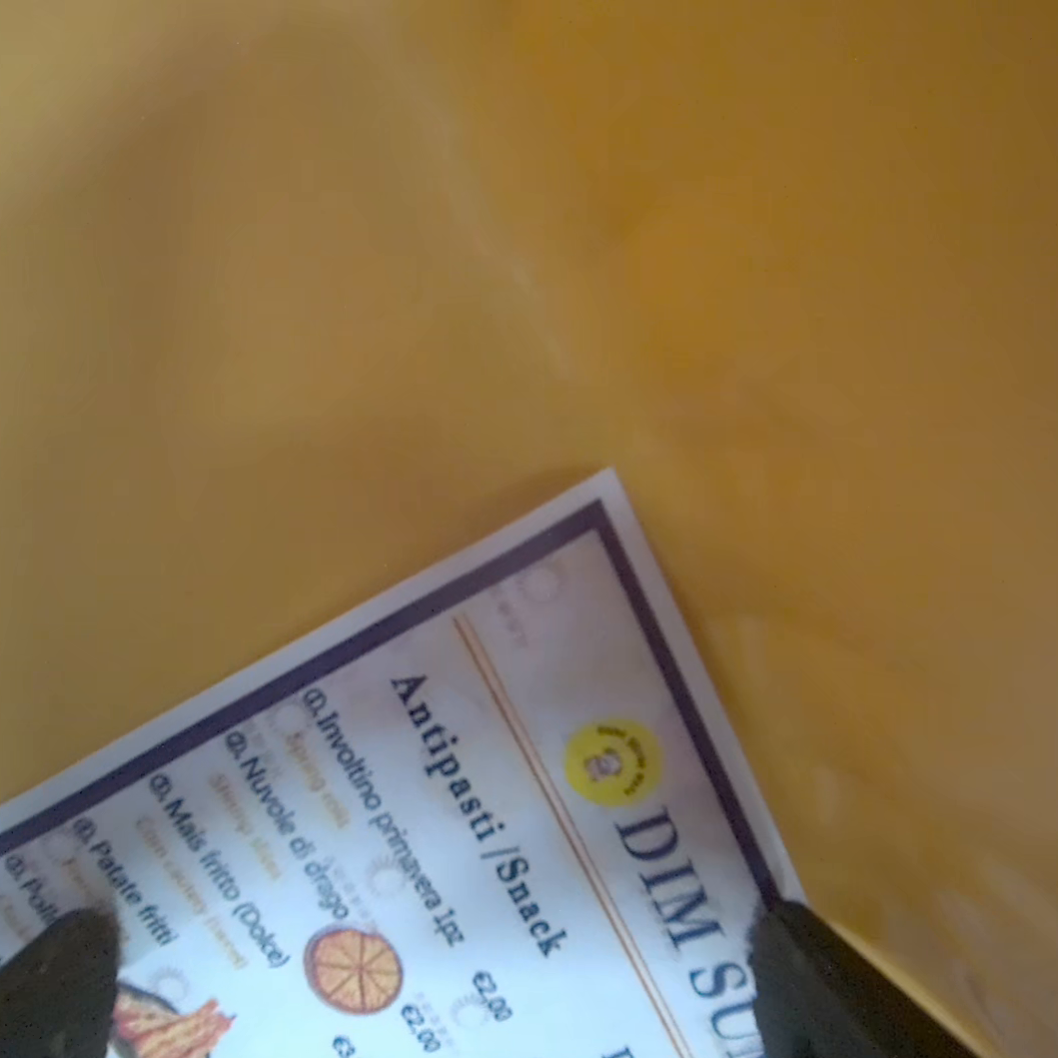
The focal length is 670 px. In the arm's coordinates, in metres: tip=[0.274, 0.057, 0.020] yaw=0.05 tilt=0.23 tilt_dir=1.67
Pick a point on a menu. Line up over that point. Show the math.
Menu: pixel (432, 859)
Where the gripper would land: (437, 932)
Gap right in the picture ~ 0.000 m
Gap up in the picture ~ 0.012 m
Picture right, in the arm's axes = (cos(yaw), sin(yaw)) = (cos(0.05), sin(0.05)) = (0.999, 0.050)
Picture up, in the arm's axes = (-sin(yaw), cos(yaw)) = (-0.050, 0.999)
Move = gap right * picture right + gap up * picture up = 0.000 * (0.999, 0.050) + 0.012 * (-0.050, 0.999) = (-0.001, 0.012) m
Target = tip + move = (0.274, 0.057) + (-0.001, 0.012) = (0.273, 0.069) m
Length of the move = sqrt((-0.001)**2 + 0.012**2) = 0.012 m
Lined up to begin with (within 0.02 m)? 0.012 < 0.02, so yes
